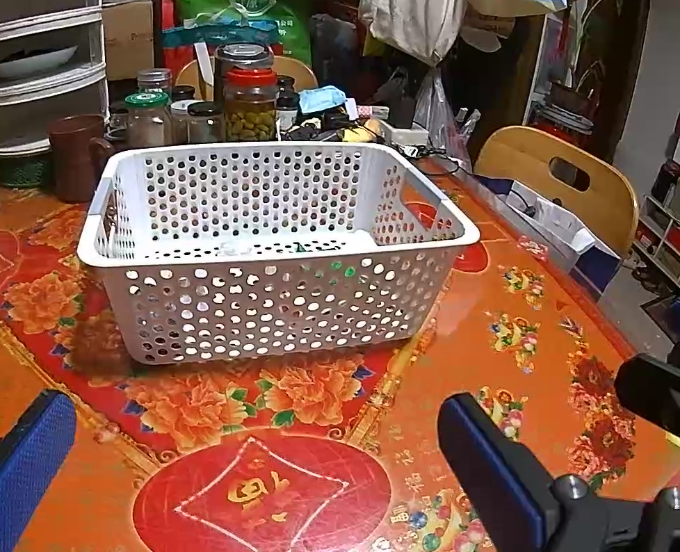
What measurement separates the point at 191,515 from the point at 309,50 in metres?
1.465

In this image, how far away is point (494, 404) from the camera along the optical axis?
41.1 centimetres

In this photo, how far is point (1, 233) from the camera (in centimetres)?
49.5

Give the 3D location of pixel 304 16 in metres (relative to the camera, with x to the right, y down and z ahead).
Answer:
(-0.083, -0.887, 1.279)

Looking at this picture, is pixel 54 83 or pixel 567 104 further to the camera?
pixel 567 104

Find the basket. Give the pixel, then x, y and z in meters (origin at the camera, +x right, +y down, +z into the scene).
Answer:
(275, 310), at (-0.052, 0.028, 0.347)

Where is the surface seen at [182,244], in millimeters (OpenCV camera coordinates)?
(-199, -41, 518)

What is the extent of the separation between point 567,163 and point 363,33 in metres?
0.891

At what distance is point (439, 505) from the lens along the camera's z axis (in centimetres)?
31.3

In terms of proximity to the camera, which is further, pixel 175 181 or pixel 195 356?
pixel 175 181

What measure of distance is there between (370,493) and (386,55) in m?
1.437

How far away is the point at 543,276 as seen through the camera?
63.3 centimetres

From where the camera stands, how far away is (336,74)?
1.452 metres

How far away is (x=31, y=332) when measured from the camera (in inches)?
14.73

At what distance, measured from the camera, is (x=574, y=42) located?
2.354 metres

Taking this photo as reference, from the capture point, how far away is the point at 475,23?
3.503 feet

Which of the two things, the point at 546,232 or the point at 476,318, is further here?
the point at 546,232

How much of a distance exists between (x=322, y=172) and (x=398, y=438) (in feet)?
1.103
